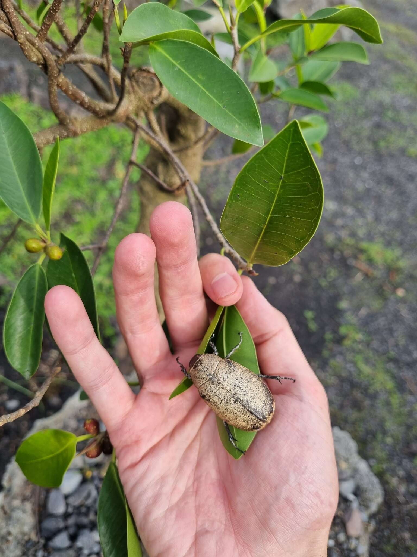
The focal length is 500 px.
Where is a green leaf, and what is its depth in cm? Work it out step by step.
Pixel: (245, 360)
Edge pixels: (234, 306), (237, 459)
Size in the image = √((237 - 234)² + (459 - 306)²) = 153 px
Actual size ≈ 6.2 cm
Depth = focal length × actual size / size in the image = 500 × 6.2 / 153 = 20.3 cm
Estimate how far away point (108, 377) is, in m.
0.225
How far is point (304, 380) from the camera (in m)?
0.237
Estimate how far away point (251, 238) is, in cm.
18.2
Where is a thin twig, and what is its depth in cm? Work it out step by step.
Pixel: (195, 192)
Edge pixels: (132, 116), (249, 273)
Size in the image = √((249 - 132)² + (273 - 116)²) = 196 px
Actual size ≈ 8.3 cm
Depth = focal length × actual size / size in the image = 500 × 8.3 / 196 = 21.2 cm
